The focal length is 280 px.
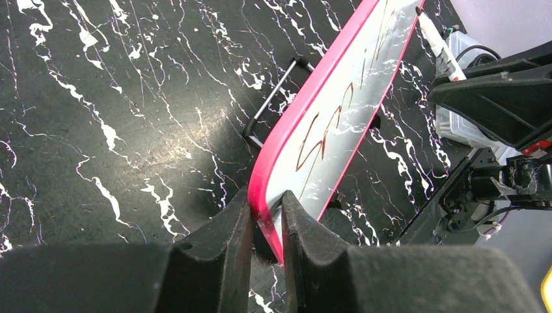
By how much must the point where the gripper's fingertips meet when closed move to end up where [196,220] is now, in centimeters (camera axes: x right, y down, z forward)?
(-8.3, 5.2, 17.5)

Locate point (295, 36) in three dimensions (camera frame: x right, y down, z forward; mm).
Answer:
(37, -184, 420)

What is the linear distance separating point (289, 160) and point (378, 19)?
9.9 centimetres

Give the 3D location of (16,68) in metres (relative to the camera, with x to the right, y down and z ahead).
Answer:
(-0.250, -0.090, 0.273)

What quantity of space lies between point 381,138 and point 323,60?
38.2 centimetres

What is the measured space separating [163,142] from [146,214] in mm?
82

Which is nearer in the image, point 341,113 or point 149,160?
point 341,113

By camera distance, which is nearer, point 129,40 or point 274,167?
point 274,167

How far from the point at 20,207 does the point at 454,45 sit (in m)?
0.690

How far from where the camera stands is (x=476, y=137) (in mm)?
519

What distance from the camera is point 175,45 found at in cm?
34.2

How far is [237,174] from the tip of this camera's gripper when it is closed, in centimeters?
20.6

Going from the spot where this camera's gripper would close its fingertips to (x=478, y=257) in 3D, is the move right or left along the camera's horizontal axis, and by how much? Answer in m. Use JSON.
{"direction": "right", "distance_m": 0.027}

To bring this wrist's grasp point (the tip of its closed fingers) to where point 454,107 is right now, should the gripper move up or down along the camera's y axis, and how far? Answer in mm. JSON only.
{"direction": "up", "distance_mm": 63}

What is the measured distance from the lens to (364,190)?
0.433 meters

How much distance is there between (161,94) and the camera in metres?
0.327

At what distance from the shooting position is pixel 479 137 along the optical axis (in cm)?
52.2

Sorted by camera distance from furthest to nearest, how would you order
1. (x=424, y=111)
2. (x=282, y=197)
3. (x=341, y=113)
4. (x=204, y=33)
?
(x=424, y=111)
(x=204, y=33)
(x=341, y=113)
(x=282, y=197)

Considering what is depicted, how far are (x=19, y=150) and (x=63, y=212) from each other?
7.2 centimetres

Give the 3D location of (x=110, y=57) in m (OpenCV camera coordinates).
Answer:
(-0.178, -0.113, 0.309)

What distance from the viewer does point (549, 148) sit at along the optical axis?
0.215 meters

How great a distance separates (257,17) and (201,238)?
0.386 metres

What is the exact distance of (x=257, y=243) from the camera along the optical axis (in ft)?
1.150

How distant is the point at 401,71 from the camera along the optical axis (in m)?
0.508

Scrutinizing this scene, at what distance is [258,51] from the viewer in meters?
0.389

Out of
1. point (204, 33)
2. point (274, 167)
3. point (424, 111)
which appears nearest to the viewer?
point (274, 167)
